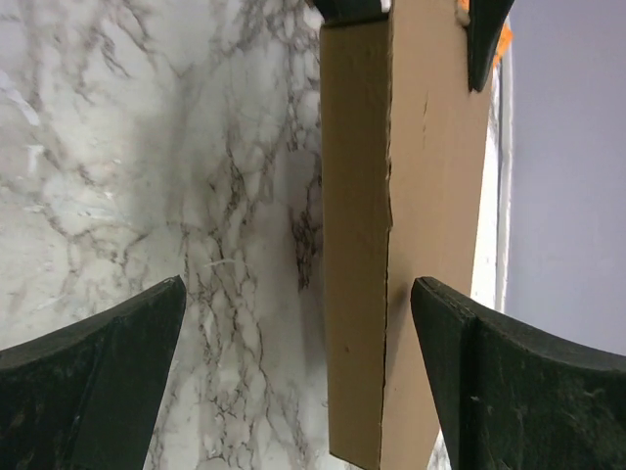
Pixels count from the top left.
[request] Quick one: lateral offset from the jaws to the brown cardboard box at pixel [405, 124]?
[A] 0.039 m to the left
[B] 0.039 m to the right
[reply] [B] 0.039 m to the right
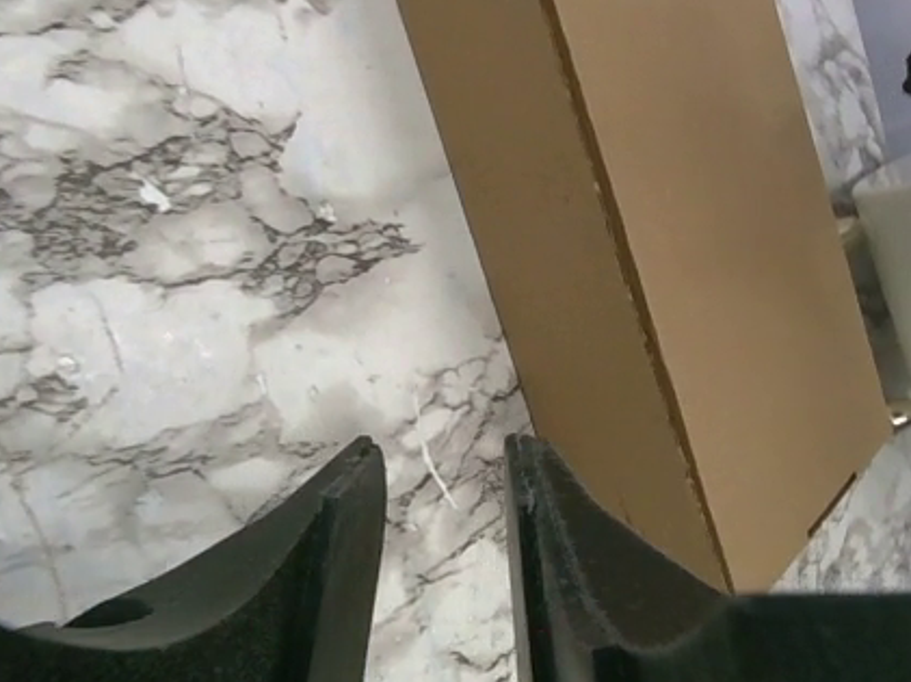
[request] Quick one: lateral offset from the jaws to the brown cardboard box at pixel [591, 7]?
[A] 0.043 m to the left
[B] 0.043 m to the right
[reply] [B] 0.043 m to the right
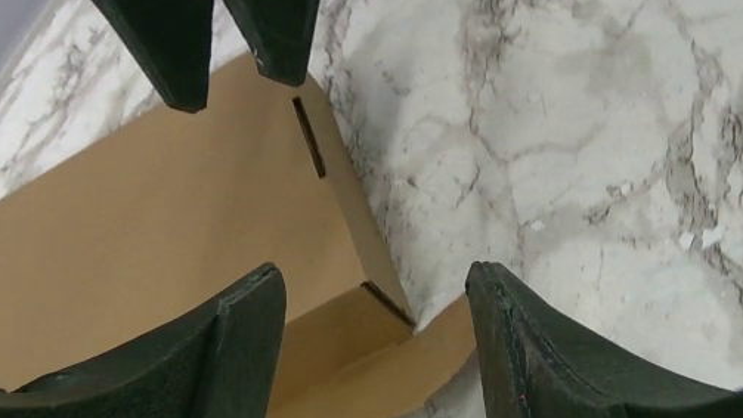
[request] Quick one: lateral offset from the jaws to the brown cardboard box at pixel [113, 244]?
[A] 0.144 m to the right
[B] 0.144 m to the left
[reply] [B] 0.144 m to the left
